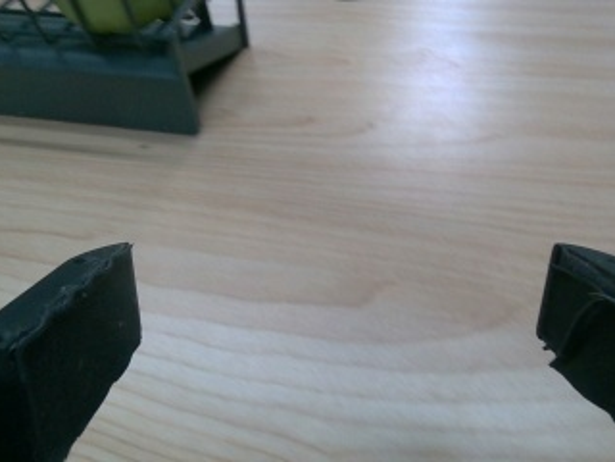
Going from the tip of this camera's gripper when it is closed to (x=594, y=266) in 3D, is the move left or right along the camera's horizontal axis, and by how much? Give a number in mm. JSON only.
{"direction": "right", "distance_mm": 44}

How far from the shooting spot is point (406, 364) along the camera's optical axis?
15.2 centimetres

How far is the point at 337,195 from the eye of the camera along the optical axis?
0.656ft

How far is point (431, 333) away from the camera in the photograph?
158mm

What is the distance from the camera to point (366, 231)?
187 mm

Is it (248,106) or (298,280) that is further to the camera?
(248,106)

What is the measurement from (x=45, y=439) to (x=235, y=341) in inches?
3.96

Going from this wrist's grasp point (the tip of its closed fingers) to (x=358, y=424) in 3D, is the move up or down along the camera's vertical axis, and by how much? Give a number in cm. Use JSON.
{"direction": "down", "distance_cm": 5.9}

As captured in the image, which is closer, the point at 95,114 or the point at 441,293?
the point at 441,293

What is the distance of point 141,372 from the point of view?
154 millimetres

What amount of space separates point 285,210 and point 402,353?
3.25 inches

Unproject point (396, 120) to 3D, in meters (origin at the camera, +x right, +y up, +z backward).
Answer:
(0.049, 0.061, -0.230)

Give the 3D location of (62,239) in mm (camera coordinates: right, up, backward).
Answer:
(-115, -4, -194)

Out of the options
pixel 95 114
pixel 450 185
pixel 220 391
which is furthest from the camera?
pixel 95 114

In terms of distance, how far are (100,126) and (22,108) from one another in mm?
51

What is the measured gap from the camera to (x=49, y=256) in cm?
18.8

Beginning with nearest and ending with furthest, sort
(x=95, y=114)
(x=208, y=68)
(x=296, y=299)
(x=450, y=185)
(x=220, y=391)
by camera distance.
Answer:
(x=220, y=391)
(x=296, y=299)
(x=450, y=185)
(x=95, y=114)
(x=208, y=68)

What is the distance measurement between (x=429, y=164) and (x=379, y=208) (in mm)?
39

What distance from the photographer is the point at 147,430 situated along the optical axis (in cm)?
14.3

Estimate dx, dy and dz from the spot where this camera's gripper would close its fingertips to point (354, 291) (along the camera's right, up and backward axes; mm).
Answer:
(11, -18, -57)

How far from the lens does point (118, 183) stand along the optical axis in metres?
0.213

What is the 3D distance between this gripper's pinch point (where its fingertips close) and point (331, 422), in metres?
0.065

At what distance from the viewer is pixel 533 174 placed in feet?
0.660

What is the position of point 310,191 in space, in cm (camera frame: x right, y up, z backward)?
(0.1, 1.9, -20.2)

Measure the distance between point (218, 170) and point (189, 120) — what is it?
3.5 centimetres

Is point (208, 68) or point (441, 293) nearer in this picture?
point (441, 293)
